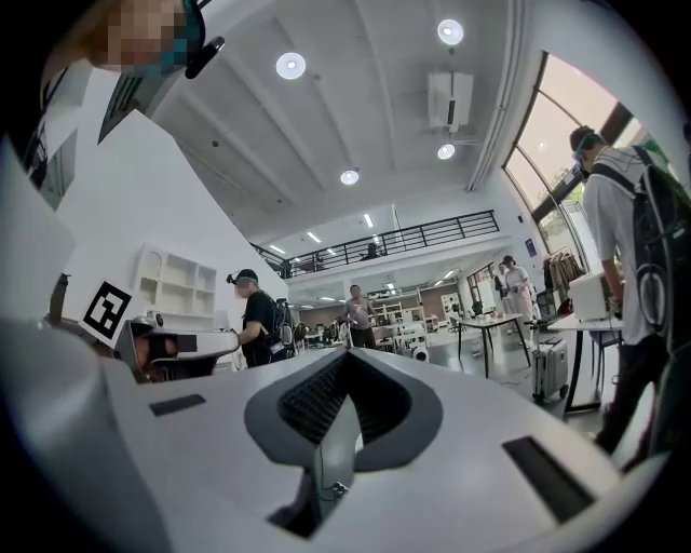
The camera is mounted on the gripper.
### Of the two, point (376,162) and point (274,241), which one is farther back?
Point (274,241).

### Taking 1100 centimeters as the threshold, is point (464,251) beyond it from the camera?
No.

### What is the depth value of point (239,242)?
About 279 centimeters.

### how far away is point (460,153) from the camera in this shot
About 445 centimeters.

### does point (405,150) sit further than 710 centimeters away from the lens
No.

### So how far is point (376,162) from point (337,137)?
About 171 centimeters.

### What's the depth of point (337,137) in this frame?
About 461 centimeters.

